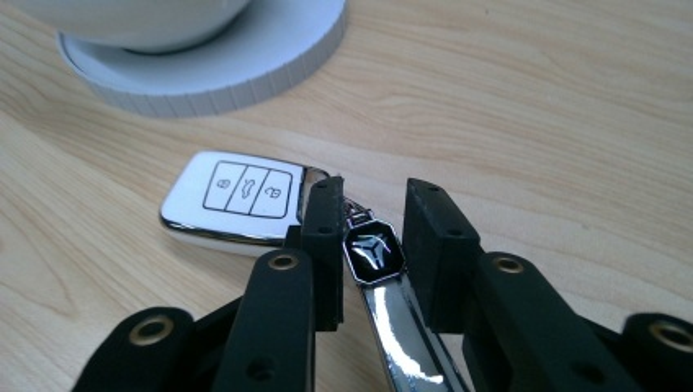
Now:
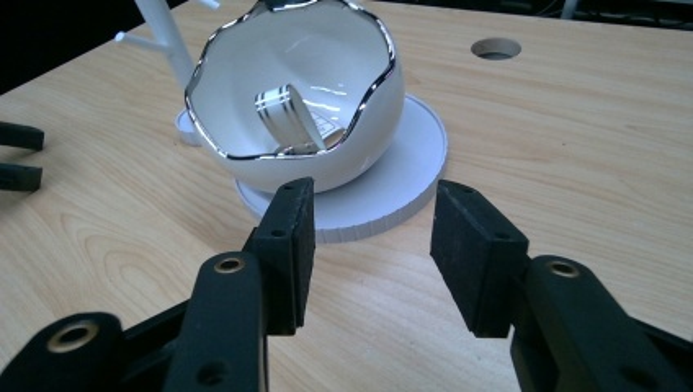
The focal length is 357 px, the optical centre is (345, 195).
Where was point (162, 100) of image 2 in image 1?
out of view
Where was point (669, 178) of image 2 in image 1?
[594, 51]
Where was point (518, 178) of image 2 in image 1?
[428, 47]
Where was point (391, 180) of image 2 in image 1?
[267, 40]
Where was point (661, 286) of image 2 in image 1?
[565, 163]
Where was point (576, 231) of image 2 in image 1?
[483, 105]
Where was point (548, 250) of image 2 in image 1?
[448, 126]
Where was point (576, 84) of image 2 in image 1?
out of view
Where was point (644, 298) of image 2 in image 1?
[546, 176]
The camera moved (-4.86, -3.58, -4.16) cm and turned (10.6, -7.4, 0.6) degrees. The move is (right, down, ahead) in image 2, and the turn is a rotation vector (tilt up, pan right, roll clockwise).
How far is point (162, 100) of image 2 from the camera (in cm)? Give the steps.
In image 1: out of view, so can't triangulate
Depth by eye ~ 39.7 cm
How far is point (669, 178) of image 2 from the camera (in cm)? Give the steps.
In image 1: (594, 51)
Lens distortion: small
Corrected for the turn = (594, 51) rotated by (-10.6, 7.4, -0.6) degrees = (650, 110)
Shift in y = 110 - 178 = -68 px
Pixels from centre = 110 - 195 = -85 px
Depth = (focal length * move down - pixels from centre * move ahead) / shift = (357 * (-3.58) - (-85) * (-4.16)) / (-68) = (-1278.06 - 353.6) / (-68) = -1631.66 / (-68) = 24.0 cm
